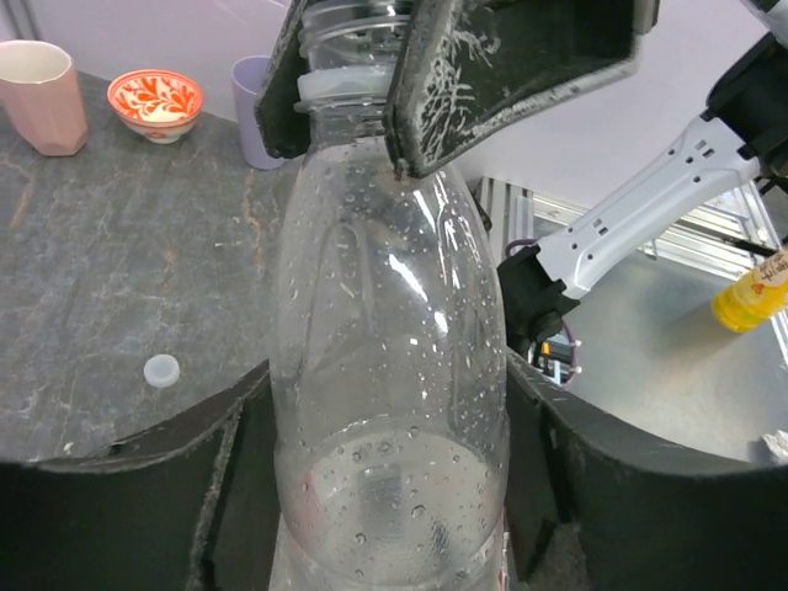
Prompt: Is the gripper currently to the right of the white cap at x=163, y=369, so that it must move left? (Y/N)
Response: Y

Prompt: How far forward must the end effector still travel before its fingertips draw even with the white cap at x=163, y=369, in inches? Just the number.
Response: 6.6

